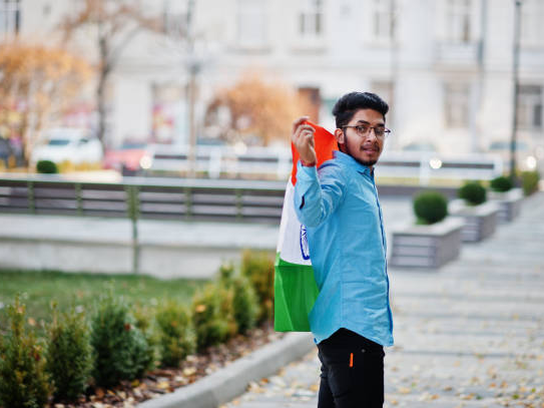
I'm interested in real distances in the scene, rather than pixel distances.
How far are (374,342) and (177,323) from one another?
352 cm

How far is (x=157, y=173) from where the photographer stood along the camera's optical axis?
99.4 feet

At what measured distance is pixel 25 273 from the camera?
1225 centimetres

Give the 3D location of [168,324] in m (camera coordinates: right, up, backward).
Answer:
(-0.79, -0.92, -7.08)

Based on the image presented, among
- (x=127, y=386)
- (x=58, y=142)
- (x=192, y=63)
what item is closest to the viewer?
(x=127, y=386)

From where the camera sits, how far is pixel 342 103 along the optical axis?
156 inches

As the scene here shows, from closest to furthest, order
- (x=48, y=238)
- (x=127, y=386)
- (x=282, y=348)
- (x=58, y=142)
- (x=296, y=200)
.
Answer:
(x=296, y=200) < (x=127, y=386) < (x=282, y=348) < (x=48, y=238) < (x=58, y=142)

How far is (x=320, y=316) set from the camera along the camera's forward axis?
3847mm

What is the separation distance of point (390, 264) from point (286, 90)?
75.6 feet

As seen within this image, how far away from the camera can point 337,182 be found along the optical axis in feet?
12.4

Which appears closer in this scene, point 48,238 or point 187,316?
point 187,316

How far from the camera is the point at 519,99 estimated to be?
161 ft

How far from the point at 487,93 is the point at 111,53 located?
19.8 metres

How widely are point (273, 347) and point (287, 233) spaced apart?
404cm

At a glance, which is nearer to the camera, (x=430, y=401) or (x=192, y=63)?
(x=430, y=401)

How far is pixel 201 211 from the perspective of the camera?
47.0ft

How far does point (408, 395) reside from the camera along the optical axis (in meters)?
6.64

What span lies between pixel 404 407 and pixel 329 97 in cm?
4205

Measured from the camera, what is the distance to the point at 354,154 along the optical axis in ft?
12.9

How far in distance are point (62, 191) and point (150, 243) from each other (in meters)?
2.84

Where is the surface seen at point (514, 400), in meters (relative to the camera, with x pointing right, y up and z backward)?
(1.69, -1.37, -6.40)

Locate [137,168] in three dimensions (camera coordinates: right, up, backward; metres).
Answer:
(-4.35, 1.14, -29.89)

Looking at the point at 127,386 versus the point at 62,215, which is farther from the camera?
the point at 62,215
